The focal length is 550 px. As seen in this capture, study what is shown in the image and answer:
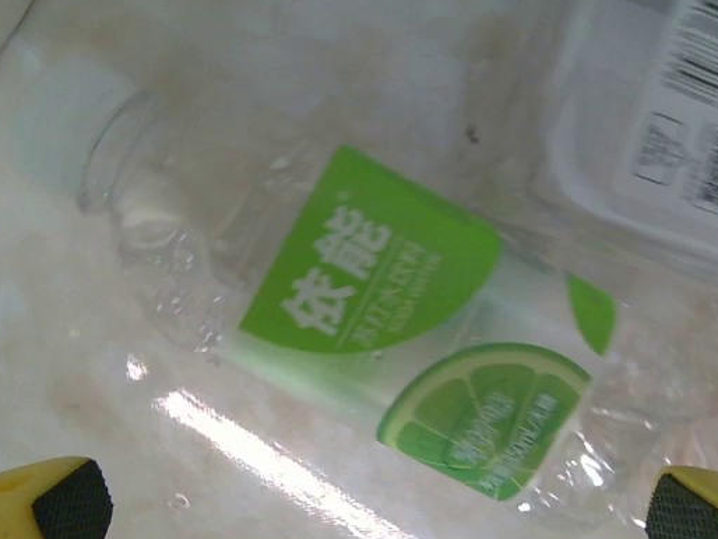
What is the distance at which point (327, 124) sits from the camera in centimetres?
16.3

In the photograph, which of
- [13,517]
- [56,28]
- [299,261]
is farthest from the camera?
[56,28]

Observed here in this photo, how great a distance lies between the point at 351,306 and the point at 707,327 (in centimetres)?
12.8

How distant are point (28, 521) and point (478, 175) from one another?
0.449 ft

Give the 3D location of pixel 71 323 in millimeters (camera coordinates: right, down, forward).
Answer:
(-87, 16, 168)

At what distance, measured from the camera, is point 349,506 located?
0.175m

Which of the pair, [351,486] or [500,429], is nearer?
[500,429]

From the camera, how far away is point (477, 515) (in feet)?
0.576

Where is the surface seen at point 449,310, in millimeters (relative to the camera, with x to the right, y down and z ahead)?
(19, 8, 112)

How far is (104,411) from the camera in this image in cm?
17.1

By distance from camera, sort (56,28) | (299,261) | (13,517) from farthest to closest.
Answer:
1. (56,28)
2. (299,261)
3. (13,517)

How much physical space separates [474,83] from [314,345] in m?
0.096

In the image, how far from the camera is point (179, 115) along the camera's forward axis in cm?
16.1

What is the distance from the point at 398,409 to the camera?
0.375ft

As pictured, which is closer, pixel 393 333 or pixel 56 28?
pixel 393 333

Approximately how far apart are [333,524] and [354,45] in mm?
148

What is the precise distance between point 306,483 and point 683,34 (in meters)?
0.156

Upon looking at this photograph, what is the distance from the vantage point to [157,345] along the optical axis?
0.553ft

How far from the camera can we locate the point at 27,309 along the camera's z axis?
0.167m

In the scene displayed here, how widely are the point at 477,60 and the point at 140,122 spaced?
9.6 centimetres

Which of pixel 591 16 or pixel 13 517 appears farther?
pixel 591 16

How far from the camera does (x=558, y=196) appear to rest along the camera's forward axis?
12.1cm

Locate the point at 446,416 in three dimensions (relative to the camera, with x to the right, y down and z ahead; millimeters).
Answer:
(18, 31, 114)
